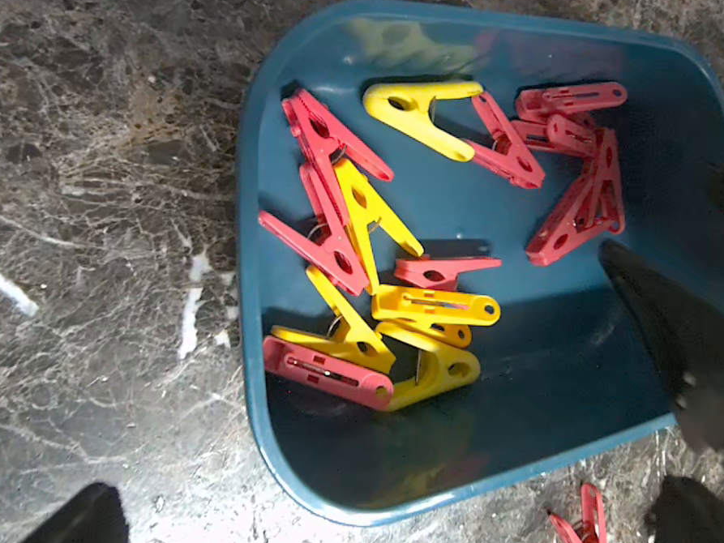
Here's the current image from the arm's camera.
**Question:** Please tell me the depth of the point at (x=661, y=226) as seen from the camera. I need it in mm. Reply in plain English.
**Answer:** From the lens, the point at (x=661, y=226) is about 294 mm away.

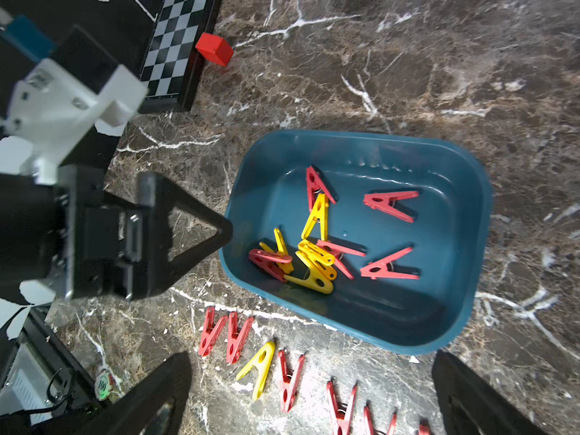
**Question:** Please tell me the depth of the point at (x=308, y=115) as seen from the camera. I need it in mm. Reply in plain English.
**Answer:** From the lens, the point at (x=308, y=115) is about 345 mm away.

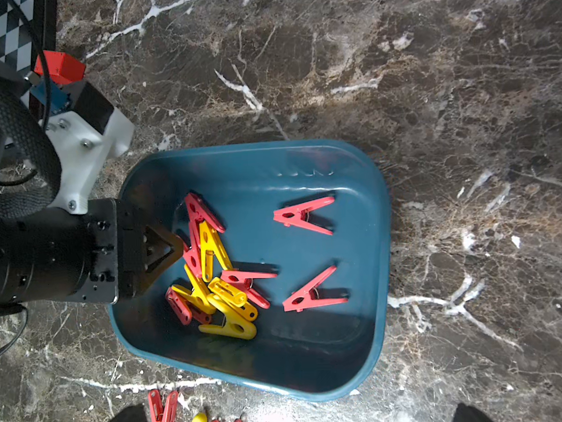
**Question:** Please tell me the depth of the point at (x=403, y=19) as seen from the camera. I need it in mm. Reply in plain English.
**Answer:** From the lens, the point at (x=403, y=19) is about 275 mm away.

